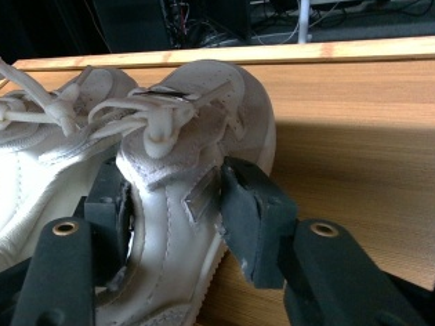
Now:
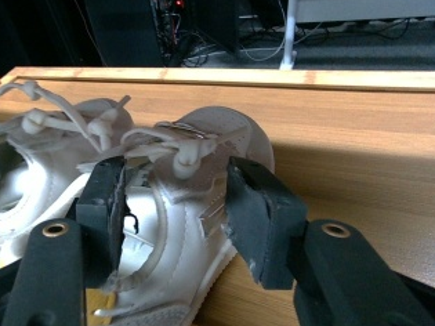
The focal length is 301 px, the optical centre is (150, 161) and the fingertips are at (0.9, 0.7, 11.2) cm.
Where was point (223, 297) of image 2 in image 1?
[229, 292]
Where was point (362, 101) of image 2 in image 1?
[388, 72]
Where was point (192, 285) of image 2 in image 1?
[190, 281]
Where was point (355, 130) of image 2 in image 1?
[380, 104]
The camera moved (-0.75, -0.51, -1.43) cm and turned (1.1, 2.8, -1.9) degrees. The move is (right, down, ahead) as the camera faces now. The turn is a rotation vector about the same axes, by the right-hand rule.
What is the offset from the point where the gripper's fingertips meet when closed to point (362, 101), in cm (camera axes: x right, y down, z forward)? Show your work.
Match in image 1: (388, 72)
Lens distortion: small
Without the rotation = (388, 72) rotated by (-1.1, -2.8, 1.9) degrees = (366, 89)
Disparity in y = 89 − 101 = -12 px
Pixels from centre = 89 − 161 = -72 px
Depth = (focal length × move down − pixels from centre × move ahead) ÷ disparity = (301 × (-0.51) − (-72) × (-1.43)) ÷ (-12) = (-153.51 − 102.96) ÷ (-12) = -256.47 ÷ (-12) = 21.4 cm
Right of the camera ≈ 15.3 cm
Down from the camera ≈ -4.3 cm
Offset = (right, down, depth) − fingertips = (15.3, -4.3, 21.4) − (0.9, 0.7, 11.2) = (14.4, -5.0, 10.2) cm
Would the fingertips close on that exact spot? no
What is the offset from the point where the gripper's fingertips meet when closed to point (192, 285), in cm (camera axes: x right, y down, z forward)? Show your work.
Match in image 1: (190, 281)
Lens distortion: small
Without the rotation = (190, 281) rotated by (-1.1, -2.8, 1.9) degrees = (171, 288)
Disparity in x = 171 − 192 = -21 px
Pixels from centre = 171 − 150 = 21 px
Depth = (focal length × move right − pixels from centre × move ahead) ÷ disparity = (301 × (-0.75) − 21 × (-1.43)) ÷ (-21) = (-225.75 − (-30.03)) ÷ (-21) = -195.72 ÷ (-21) = 9.3 cm
Right of the camera = (x − centre x) × depth ÷ focal length = (192 − 150) × 9.3 ÷ 301 = 1.3 cm
Down from the camera = (y − centre y) × depth ÷ focal length = (285 − 161) × 9.3 ÷ 301 = 3.8 cm
Offset = (right, down, depth) − fingertips = (1.3, 3.8, 9.3) − (0.9, 0.7, 11.2) = (0.4, 3.1, -1.9) cm
Would the fingertips close on that exact spot? no
